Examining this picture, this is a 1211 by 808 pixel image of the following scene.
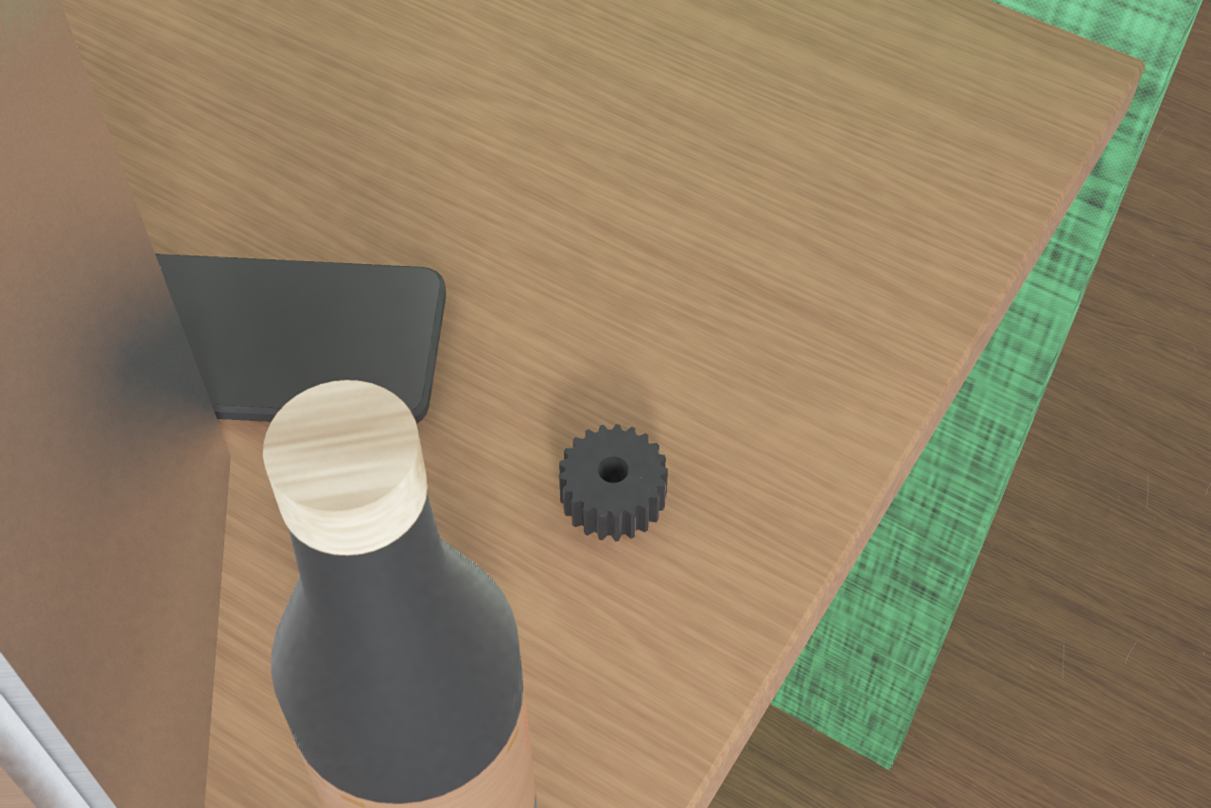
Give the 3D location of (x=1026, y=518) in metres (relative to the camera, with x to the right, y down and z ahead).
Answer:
(0.403, 0.109, 1.513)

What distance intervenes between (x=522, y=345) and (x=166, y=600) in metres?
0.186

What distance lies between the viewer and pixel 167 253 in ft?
2.068

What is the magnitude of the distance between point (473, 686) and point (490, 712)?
0.038ft

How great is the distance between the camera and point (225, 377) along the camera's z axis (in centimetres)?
58.7

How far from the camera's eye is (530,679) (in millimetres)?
527

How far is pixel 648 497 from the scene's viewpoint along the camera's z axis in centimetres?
54.7

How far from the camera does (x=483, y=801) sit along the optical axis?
0.405 meters

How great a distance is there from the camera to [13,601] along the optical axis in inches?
13.33

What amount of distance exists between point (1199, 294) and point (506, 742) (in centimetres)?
144.1

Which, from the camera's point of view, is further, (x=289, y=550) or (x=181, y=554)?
(x=289, y=550)

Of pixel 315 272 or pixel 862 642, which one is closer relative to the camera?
pixel 315 272

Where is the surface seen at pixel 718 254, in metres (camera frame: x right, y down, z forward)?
(0.045, -0.060, 0.629)

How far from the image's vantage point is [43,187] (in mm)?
376

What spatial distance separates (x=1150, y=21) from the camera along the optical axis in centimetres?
67.3

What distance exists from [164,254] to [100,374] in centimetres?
21.5

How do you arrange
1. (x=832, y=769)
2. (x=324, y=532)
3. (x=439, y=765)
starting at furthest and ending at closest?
(x=832, y=769) > (x=439, y=765) > (x=324, y=532)
